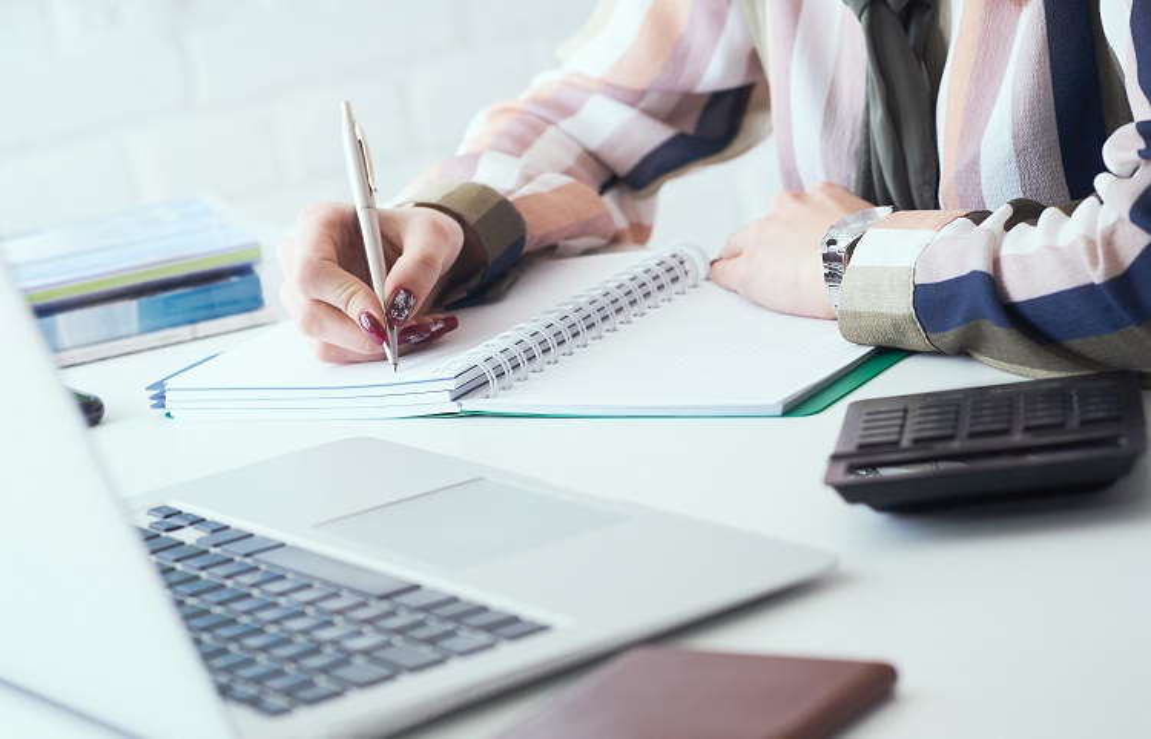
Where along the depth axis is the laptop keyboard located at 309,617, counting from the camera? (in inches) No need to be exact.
32 inches

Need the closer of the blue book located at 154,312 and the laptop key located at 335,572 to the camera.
The laptop key

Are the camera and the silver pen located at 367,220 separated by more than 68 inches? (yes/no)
No

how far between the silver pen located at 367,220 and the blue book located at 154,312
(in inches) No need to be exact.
11 inches

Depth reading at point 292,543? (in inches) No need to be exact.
35 inches

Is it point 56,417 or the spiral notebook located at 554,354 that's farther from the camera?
The spiral notebook located at 554,354

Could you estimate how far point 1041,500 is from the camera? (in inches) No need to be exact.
33 inches

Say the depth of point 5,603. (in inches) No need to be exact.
32 inches

